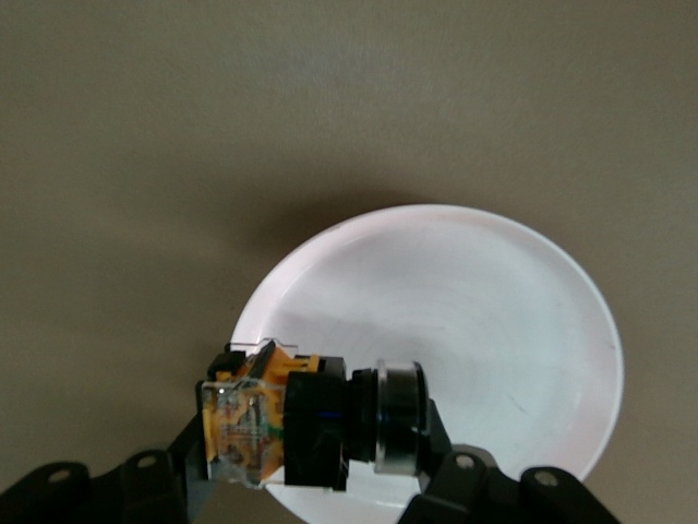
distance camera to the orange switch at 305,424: 118 millimetres.
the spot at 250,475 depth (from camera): 122 millimetres.
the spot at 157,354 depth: 214 millimetres.
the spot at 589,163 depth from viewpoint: 186 millimetres.
